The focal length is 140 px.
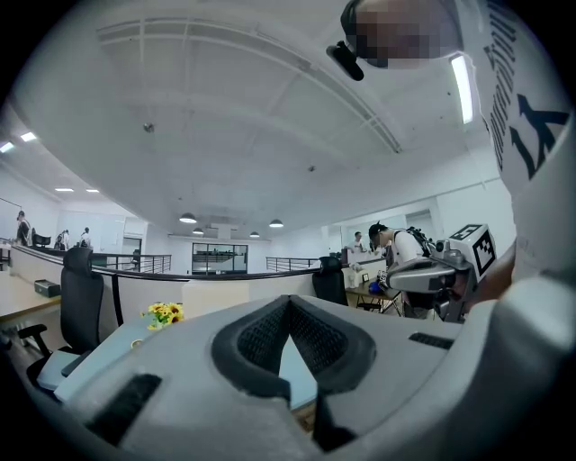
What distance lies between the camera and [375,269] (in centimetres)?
202.2

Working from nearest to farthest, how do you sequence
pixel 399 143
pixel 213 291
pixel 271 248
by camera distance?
pixel 213 291 → pixel 399 143 → pixel 271 248

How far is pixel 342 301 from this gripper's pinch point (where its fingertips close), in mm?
1464

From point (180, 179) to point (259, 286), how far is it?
14.566ft

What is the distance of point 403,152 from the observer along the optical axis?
2.320 metres

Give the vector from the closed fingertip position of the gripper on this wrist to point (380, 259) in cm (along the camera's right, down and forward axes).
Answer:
(171.8, 53.4, 206.3)

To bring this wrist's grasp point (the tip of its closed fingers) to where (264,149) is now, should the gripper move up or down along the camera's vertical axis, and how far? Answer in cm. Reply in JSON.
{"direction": "up", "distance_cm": 192.7}

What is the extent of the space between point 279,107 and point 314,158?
1.629 metres

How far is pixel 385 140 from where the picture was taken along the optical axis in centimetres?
220.3

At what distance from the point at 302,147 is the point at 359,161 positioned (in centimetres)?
165.3

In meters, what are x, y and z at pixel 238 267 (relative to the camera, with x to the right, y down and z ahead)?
(-2.550, 2.113, 6.777)

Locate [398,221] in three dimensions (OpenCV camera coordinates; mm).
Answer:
(3823, -234, 3870)

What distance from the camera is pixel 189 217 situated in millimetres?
3582

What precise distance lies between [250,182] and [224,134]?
1.953 metres

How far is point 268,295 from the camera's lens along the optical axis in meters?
1.058

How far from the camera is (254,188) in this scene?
15.288 feet

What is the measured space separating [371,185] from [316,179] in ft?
5.827

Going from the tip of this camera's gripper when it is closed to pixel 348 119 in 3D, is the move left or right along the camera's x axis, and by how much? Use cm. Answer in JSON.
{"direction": "right", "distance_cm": 118.5}

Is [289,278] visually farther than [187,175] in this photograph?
No

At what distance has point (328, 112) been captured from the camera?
1980 mm

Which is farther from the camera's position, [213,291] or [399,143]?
[399,143]

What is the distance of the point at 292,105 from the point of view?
6.172 ft

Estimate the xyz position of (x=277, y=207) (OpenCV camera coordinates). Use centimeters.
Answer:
(-41.7, -96.8, 636.6)

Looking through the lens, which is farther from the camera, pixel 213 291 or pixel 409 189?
pixel 409 189

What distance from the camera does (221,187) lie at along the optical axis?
434.8 cm

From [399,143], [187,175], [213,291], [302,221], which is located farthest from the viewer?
[302,221]

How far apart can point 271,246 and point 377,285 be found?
6184 millimetres
